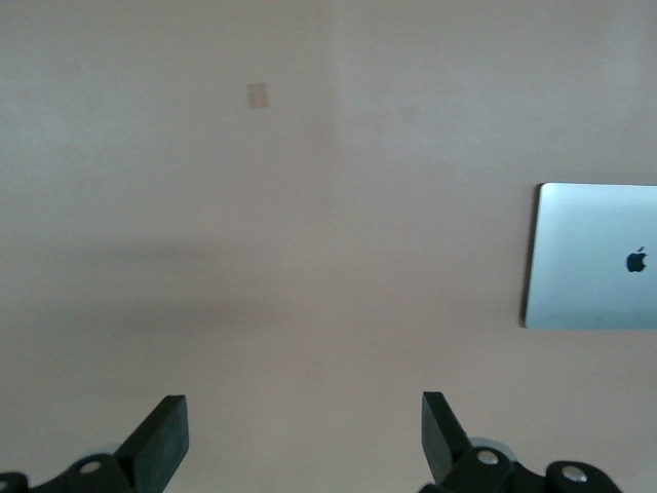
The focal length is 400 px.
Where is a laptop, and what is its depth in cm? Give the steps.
Pixel: (593, 271)
Opposite edges: (590, 184), (590, 328)
Apparent span = 328 - 184 = 144 px
Physical span: about 21.1 cm
Depth = focal length * physical span / apparent span = 400 * 21.1 / 144 = 58.6 cm
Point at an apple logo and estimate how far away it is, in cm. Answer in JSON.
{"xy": [634, 259], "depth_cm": 56.8}
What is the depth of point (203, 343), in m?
0.558
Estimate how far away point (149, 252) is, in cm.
53.0
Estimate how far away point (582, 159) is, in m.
0.542
